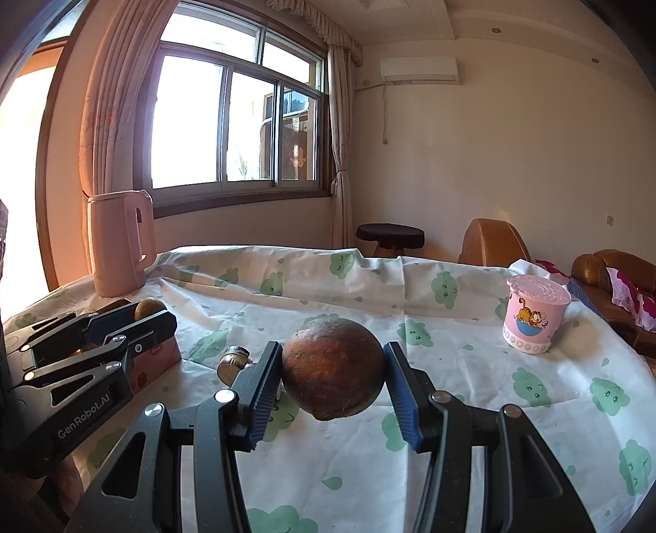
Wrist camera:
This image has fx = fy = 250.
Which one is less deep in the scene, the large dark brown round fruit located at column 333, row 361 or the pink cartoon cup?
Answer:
the large dark brown round fruit
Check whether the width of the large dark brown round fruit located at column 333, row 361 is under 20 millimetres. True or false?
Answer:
false
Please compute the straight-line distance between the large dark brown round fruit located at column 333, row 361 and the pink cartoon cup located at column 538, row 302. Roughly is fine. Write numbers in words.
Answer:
two hundred eighty-eight millimetres
